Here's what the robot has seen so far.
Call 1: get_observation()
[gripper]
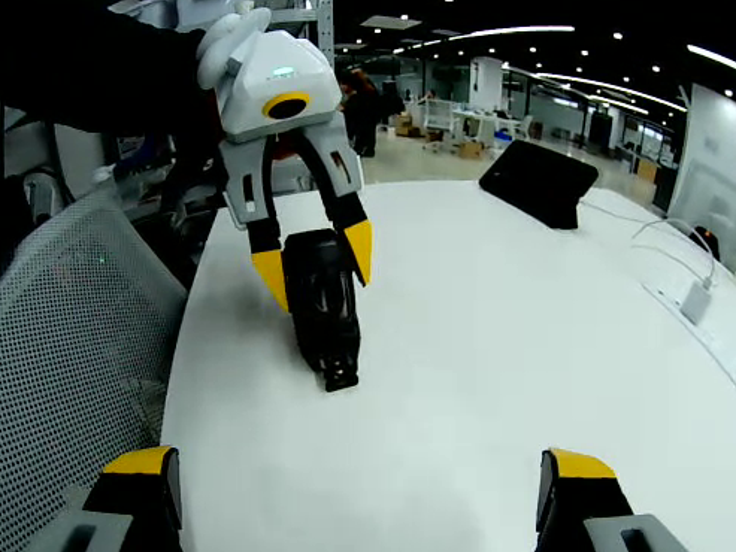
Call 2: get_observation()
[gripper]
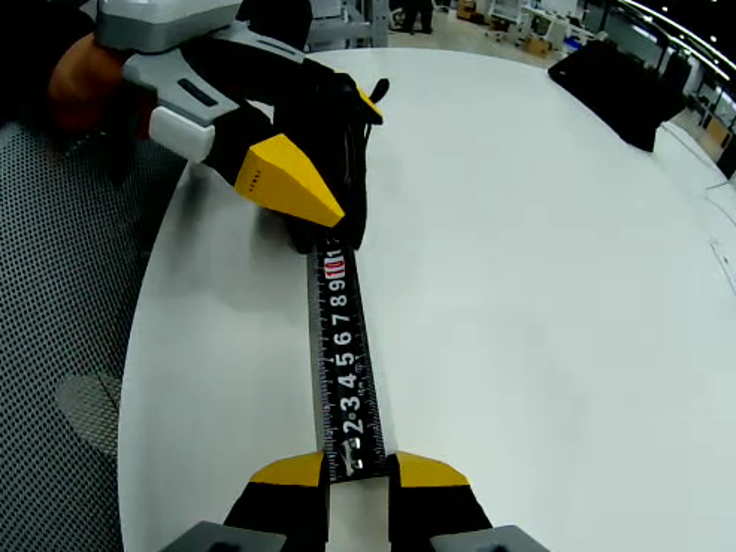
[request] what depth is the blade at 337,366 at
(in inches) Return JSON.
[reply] {"value_in": 4.8}
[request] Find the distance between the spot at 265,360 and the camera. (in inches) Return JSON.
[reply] {"value_in": 5.7}
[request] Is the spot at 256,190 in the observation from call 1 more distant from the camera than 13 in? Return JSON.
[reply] {"value": false}
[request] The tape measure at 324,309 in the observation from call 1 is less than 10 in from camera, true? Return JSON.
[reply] {"value": true}
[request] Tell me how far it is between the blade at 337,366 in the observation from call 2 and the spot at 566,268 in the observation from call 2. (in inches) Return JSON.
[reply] {"value_in": 6.1}
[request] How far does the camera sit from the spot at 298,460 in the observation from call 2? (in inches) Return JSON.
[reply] {"value_in": 3.5}
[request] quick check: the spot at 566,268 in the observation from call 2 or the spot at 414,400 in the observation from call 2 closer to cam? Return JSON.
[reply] {"value": "spot at 414,400 in the observation from call 2"}
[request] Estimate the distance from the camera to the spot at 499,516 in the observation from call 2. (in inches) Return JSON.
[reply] {"value_in": 4.1}
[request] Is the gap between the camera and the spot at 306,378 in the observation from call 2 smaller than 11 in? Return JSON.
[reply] {"value": true}
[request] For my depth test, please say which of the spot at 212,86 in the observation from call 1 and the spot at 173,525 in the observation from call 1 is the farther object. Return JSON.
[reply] {"value": "spot at 212,86 in the observation from call 1"}
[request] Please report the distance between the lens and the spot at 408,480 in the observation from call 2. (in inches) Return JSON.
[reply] {"value_in": 3.2}
